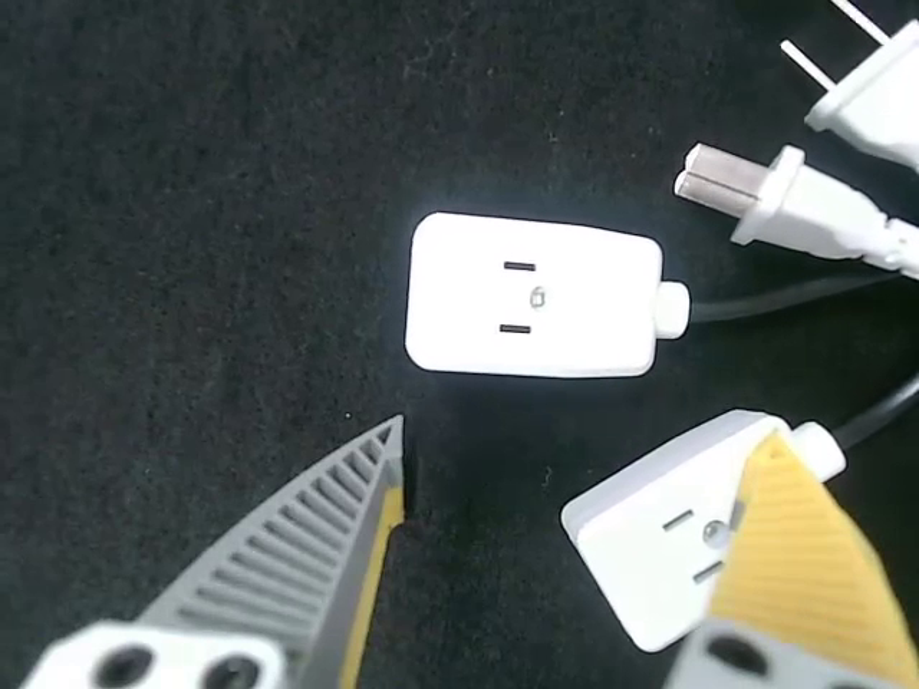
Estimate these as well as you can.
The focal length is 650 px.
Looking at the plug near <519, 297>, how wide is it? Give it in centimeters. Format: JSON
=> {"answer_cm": 2.9}
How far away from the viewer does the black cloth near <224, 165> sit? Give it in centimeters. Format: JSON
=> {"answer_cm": 14.1}
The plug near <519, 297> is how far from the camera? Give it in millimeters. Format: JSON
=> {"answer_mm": 123}
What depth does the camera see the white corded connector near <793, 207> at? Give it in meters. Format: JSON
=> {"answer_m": 0.123}
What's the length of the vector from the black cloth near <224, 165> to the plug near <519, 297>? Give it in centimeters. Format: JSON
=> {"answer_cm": 7.1}
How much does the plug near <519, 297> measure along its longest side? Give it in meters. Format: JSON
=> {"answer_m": 0.056}
